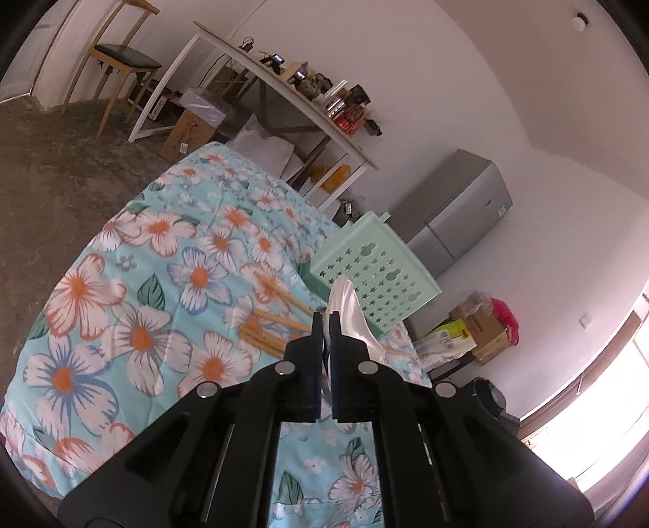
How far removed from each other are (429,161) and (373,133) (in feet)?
2.40

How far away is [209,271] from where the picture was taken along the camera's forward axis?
214mm

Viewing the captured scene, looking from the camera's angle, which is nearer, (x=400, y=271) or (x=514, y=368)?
(x=400, y=271)

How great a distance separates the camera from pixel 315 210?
1.925 feet

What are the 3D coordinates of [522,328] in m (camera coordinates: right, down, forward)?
(1.530, 0.544, 1.436)

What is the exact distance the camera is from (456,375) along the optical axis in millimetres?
1656

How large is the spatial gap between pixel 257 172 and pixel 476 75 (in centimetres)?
290.4

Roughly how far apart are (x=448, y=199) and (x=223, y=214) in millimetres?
2145

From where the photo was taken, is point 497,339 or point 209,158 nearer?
point 209,158

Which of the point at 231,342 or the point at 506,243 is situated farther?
the point at 506,243

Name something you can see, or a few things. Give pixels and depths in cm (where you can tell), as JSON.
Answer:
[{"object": "cluttered white desk", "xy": [300, 101], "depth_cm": 94.1}, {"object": "white plastic rice paddle", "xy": [349, 314]}, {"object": "grey fridge", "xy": [458, 211], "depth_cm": 198.4}, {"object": "flowered tablecloth", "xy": [134, 293], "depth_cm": 14.2}]

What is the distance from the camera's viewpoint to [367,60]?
176.6cm

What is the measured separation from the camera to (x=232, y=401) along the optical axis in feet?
0.21

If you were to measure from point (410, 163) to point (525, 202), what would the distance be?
1.34 metres

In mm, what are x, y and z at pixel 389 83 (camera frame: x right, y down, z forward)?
(604, -1669, 1893)

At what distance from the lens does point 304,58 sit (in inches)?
67.87

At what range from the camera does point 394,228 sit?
7.718 feet

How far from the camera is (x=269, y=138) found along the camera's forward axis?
4.835ft
